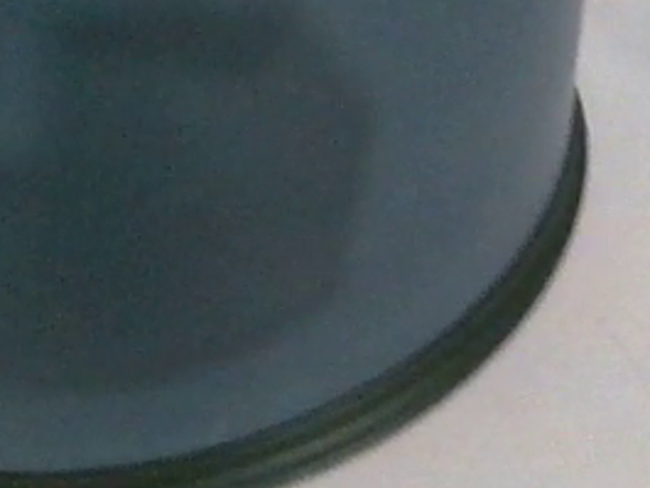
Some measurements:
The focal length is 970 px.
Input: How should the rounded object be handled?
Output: Approach it slowly and grip it gently but firmly, as its material isn't clear from this view.
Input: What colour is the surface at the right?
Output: It is a pale off-white.
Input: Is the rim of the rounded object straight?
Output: No, the rim of the rounded object is curved.
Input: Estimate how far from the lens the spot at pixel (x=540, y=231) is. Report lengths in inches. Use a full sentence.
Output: From the viewpoint of this photo, the spot at pixel (x=540, y=231) is 8.6 in away.
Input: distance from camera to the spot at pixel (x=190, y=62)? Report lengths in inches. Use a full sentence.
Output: The camera depth at the spot at pixel (x=190, y=62) is 5.1 in.
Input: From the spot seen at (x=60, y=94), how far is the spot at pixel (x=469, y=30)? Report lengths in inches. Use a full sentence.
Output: The distance of the spot seen at (x=60, y=94) from the spot at pixel (x=469, y=30) is about 2.7 in.
